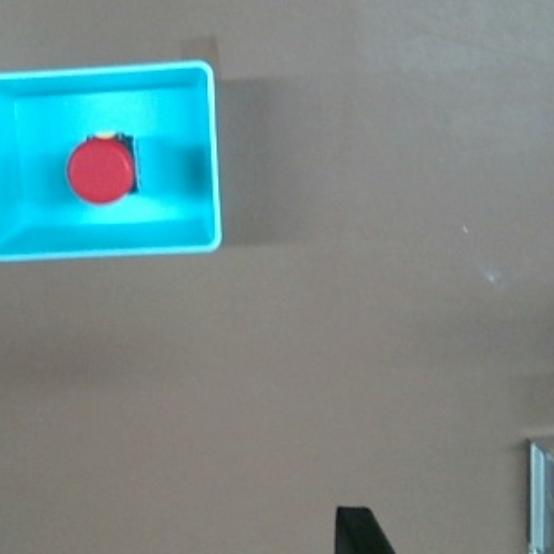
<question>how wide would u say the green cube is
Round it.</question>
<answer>I don't see a green cube.</answer>
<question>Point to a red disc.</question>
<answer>(x=101, y=170)</answer>
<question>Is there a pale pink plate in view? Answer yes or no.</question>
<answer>no</answer>
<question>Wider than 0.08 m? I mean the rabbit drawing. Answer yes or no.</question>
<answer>This photo doesn't show any rabbit drawing.</answer>
